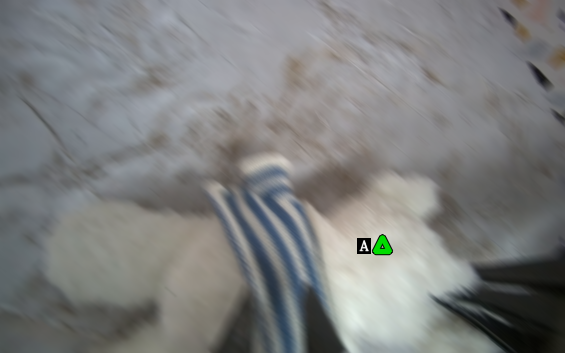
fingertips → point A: 0.081 m
